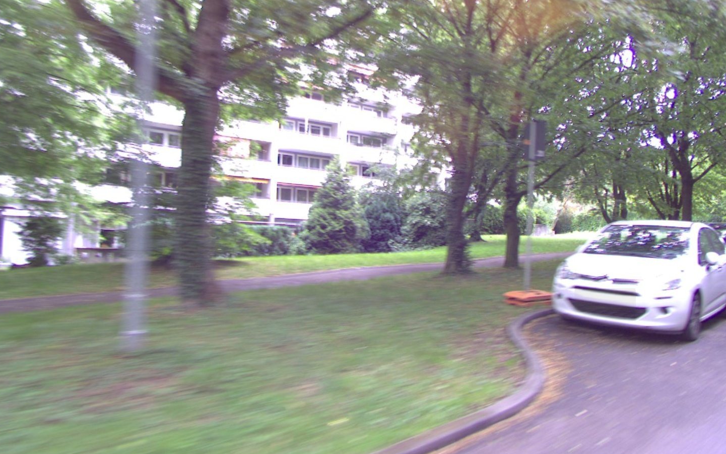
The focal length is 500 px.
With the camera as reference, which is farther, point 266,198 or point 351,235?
point 266,198

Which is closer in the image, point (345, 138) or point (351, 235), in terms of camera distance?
point (351, 235)

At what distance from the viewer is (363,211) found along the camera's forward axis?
28801 millimetres

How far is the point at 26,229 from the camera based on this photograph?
1960 centimetres

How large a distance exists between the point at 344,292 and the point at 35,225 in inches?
660

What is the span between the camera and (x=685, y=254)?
694 centimetres

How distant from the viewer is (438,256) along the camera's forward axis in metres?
20.7

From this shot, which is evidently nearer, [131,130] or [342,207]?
[131,130]

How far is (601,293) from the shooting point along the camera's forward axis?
6665mm

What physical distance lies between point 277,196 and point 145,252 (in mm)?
34969

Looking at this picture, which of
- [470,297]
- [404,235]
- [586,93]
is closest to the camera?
[470,297]

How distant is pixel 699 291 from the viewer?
6699mm

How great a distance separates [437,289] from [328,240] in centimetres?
1733

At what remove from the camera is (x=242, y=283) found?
12.1 m

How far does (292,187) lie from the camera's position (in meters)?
39.8

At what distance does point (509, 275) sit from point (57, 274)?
1136cm

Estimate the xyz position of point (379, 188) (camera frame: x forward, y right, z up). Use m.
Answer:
(35.70, 1.13, 2.67)

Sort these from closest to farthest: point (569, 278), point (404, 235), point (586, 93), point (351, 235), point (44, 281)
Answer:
1. point (569, 278)
2. point (44, 281)
3. point (586, 93)
4. point (351, 235)
5. point (404, 235)

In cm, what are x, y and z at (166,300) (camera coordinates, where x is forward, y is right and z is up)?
(843, -338, -122)

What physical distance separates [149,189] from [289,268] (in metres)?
10.4

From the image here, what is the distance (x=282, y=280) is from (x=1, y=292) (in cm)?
624

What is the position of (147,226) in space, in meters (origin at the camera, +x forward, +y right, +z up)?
(5.09, -2.25, 0.01)

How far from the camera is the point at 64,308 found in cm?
789
